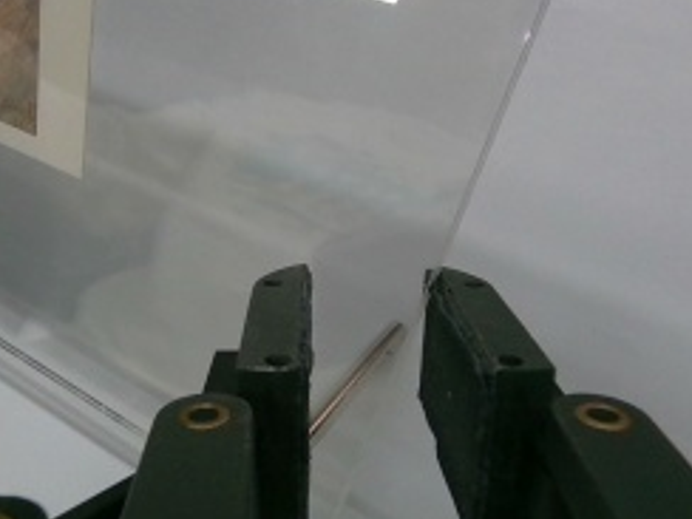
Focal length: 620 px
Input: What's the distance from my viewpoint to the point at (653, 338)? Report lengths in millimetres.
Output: 178 millimetres
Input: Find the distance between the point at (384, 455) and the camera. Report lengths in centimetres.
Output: 15.7 centimetres
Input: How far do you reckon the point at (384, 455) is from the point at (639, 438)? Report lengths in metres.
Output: 0.098 metres
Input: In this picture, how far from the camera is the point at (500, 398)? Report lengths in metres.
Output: 0.077 metres
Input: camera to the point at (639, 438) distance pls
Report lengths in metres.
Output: 0.068 metres
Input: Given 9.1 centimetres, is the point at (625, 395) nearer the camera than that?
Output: No
